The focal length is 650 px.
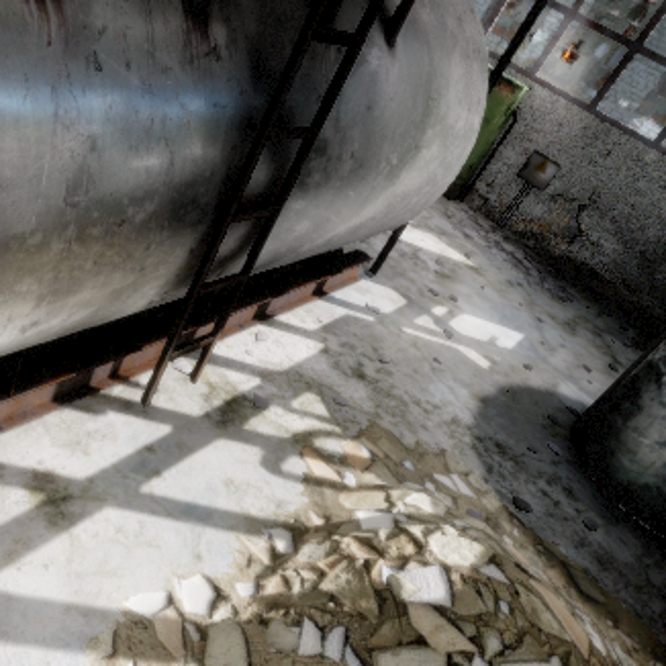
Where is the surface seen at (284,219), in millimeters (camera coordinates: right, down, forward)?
(-408, -886, 5164)

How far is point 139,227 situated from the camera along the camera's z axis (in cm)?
363

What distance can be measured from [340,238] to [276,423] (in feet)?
6.76

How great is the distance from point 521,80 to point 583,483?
8.94 m

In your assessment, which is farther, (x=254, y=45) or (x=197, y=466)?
(x=197, y=466)

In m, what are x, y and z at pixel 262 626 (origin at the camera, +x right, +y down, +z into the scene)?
(-0.47, 1.87, 4.08)

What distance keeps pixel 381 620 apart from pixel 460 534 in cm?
111

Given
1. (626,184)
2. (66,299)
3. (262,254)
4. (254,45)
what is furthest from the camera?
(626,184)

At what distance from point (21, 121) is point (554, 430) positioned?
24.4 feet

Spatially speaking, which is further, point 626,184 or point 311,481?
point 626,184

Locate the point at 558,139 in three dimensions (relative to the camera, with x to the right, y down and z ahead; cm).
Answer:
(425, -374, 1376)

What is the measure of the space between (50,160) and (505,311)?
29.5ft

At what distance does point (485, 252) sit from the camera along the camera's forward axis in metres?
12.8

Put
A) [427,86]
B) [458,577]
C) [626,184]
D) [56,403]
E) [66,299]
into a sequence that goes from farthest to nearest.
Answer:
[626,184]
[427,86]
[56,403]
[458,577]
[66,299]

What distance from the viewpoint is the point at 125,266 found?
12.4 feet

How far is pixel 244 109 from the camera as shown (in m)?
3.99

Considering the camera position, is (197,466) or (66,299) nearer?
(66,299)

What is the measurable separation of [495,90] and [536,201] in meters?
2.35

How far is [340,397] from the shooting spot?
22.3ft

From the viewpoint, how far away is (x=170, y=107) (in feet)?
11.2

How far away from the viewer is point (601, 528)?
732 cm

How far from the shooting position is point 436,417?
7.45 metres

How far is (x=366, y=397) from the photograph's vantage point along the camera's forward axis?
7099 millimetres
